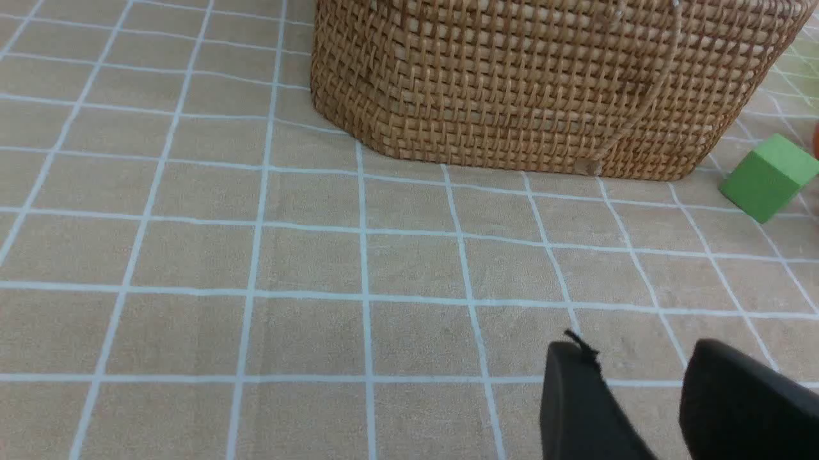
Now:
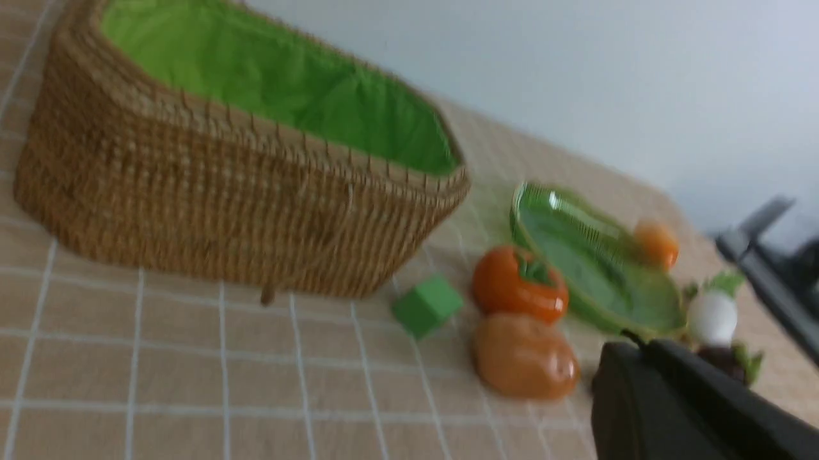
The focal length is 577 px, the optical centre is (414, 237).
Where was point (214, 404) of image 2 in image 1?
[554, 299]
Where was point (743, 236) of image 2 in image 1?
out of view
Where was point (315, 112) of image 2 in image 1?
out of view
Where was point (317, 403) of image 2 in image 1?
[667, 297]
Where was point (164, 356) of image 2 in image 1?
[488, 248]
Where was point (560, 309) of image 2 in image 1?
out of view
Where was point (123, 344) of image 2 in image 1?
[447, 237]
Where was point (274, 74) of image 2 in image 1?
out of view
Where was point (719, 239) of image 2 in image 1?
out of view
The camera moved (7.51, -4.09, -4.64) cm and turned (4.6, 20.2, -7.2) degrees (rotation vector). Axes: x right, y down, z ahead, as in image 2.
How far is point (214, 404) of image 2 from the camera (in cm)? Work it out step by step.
Match in image 1: (554, 299)
Lens distortion: small
With the camera's turn undone = (554, 299) rotated by (-4.6, -20.2, 7.2) degrees = (337, 349)
Parallax in x = 337 - 214 = 123 px
Pixels from centre = 337 - 414 = -77 px
Depth = (focal length * move right - pixels from centre * move ahead) / parallax = (577 * 7.51 - (-77) * (-4.64)) / 123 = (4333.27 - 357.28) / 123 = 3975.99 / 123 = 32.3 cm
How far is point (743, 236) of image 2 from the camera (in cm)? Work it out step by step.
Match in image 1: out of view, so can't triangulate
Estimated depth ~ 120.2 cm
